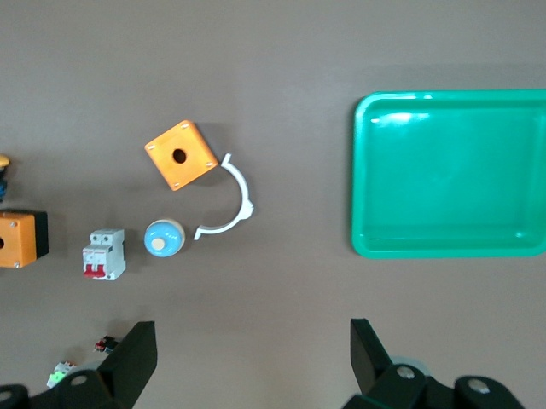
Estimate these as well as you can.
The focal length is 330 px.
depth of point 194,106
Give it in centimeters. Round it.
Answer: 52
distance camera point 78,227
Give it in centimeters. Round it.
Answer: 56
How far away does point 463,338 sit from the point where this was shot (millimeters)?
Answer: 599
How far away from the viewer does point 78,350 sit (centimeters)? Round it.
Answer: 60
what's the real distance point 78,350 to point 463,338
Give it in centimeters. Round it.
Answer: 71
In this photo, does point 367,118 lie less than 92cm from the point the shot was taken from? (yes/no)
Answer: Yes
